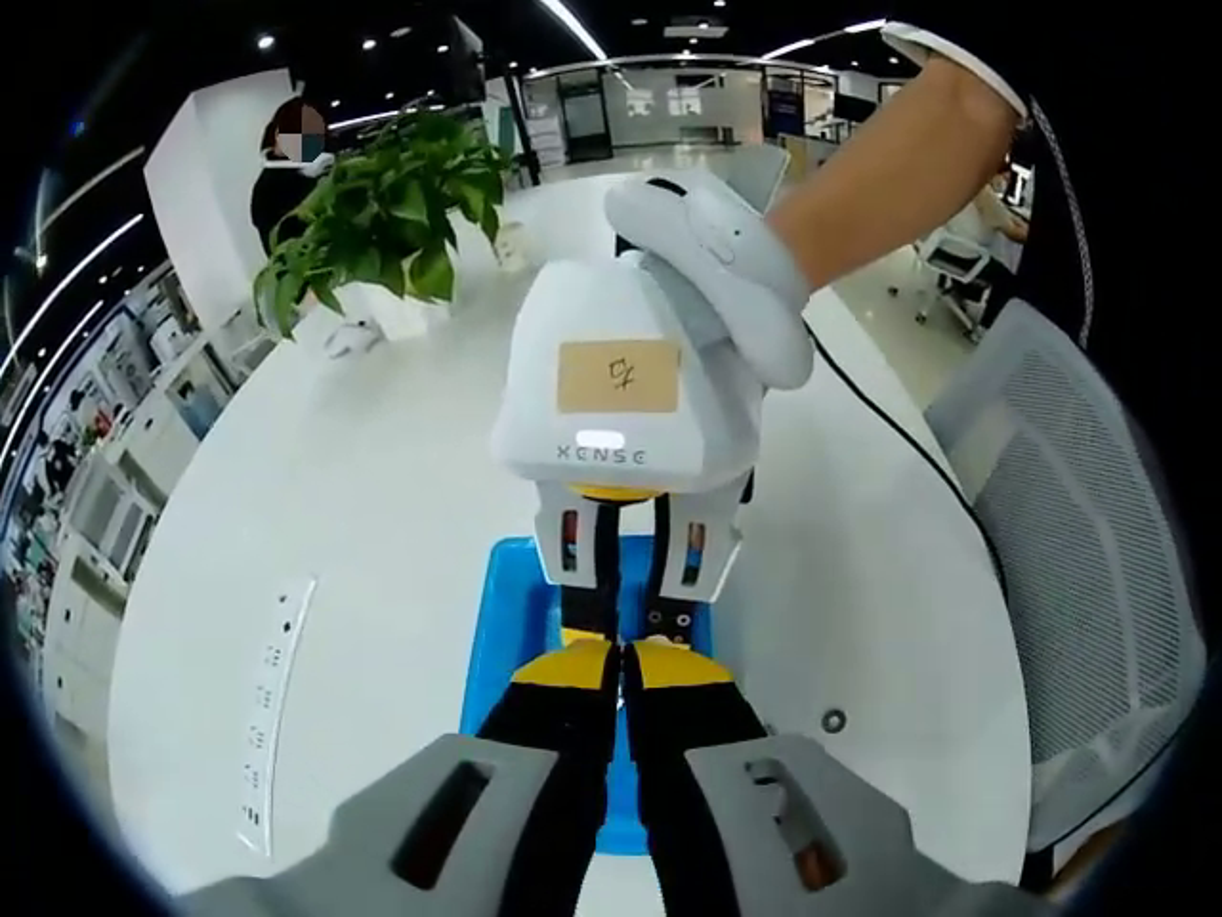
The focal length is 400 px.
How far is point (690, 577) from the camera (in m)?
0.16
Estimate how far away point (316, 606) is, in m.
0.26
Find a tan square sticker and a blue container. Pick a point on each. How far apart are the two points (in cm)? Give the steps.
Tan square sticker: pixel (608, 377), depth ≈ 8.2 cm
Blue container: pixel (520, 606), depth ≈ 23.7 cm
Gap across the image ≈ 12.4 cm
Depth gap = 23.7 − 8.2 = 15.5 cm
Total distance = √(gap across the image² + depth gap²) = √(12.4² + 15.5²) = 19.8 cm
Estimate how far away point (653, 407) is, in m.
0.08
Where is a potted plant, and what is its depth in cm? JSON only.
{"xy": [375, 214], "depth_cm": 33.0}
